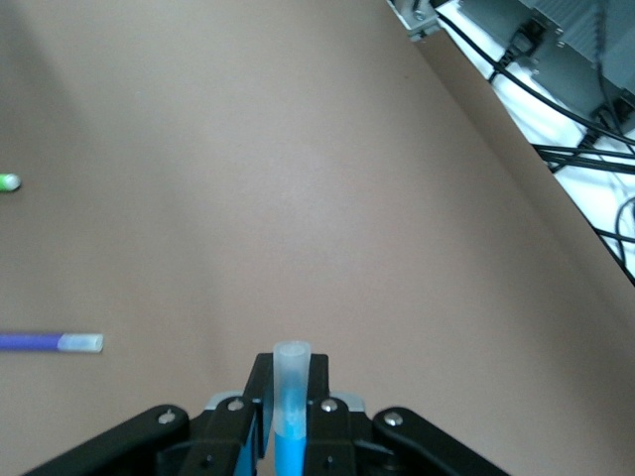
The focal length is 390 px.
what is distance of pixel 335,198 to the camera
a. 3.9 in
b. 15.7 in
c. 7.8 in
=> b.
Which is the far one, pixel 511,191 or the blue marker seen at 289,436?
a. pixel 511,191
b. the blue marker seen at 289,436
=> a.
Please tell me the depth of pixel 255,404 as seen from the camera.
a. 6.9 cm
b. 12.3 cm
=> b.
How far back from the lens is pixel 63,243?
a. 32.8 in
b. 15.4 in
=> b.
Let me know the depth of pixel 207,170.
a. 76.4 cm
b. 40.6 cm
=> b.
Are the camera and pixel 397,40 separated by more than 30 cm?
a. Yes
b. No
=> a.
